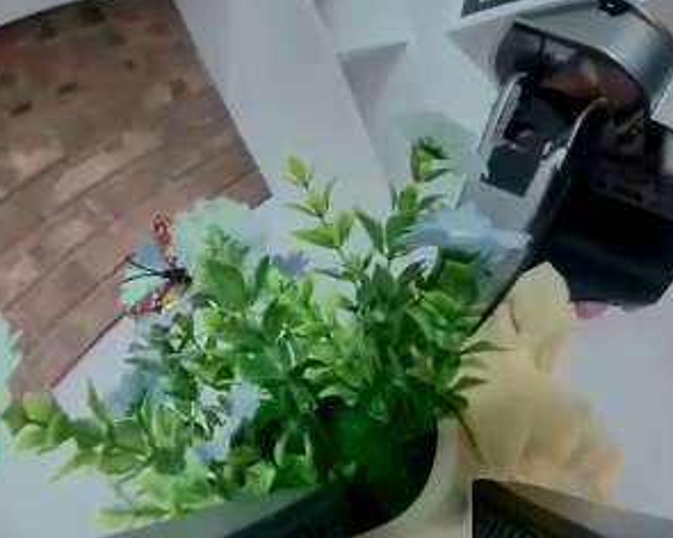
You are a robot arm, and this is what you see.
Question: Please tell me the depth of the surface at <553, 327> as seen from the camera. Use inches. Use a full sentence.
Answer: In this image, the depth of the surface at <553, 327> is roughly 4in.

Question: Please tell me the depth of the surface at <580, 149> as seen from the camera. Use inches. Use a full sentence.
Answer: In this image, the depth of the surface at <580, 149> is roughly 4in.

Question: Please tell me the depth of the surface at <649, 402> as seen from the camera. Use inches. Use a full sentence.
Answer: In this image, the depth of the surface at <649, 402> is roughly 5in.

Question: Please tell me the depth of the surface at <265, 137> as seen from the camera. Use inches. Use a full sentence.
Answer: In this image, the depth of the surface at <265, 137> is roughly 23in.

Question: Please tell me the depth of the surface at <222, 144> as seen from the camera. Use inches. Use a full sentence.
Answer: In this image, the depth of the surface at <222, 144> is roughly 26in.

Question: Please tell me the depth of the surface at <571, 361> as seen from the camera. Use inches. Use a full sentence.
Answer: In this image, the depth of the surface at <571, 361> is roughly 7in.

